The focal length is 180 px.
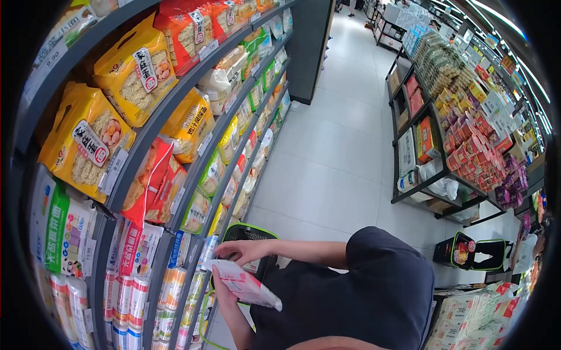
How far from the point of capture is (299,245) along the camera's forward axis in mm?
426

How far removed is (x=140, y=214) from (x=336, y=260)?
531mm

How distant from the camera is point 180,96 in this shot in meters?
0.380

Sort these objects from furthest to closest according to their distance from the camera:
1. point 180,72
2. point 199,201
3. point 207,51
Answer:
point 199,201
point 207,51
point 180,72

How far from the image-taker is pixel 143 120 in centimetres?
29.6

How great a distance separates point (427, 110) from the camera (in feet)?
4.229

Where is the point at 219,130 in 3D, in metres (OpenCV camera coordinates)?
(-0.268, -0.176, 0.678)

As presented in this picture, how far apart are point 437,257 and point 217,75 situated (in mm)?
2616

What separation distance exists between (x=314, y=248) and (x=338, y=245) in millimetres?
64

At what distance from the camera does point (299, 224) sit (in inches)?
65.91

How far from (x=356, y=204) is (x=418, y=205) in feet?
2.513

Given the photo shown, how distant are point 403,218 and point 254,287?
195.7 cm

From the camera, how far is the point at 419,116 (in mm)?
1433

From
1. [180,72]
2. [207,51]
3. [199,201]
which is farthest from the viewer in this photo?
[199,201]

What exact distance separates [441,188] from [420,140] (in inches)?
21.45

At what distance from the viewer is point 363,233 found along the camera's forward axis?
1.080 feet

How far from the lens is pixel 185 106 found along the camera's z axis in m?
0.519

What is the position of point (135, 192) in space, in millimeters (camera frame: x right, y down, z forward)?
(-369, 48, 325)

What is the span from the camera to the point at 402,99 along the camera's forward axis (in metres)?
2.019

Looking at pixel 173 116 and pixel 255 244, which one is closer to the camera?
pixel 255 244

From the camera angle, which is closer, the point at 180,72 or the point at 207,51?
the point at 180,72

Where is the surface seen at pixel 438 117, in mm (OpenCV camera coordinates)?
(1415, -517, 1135)
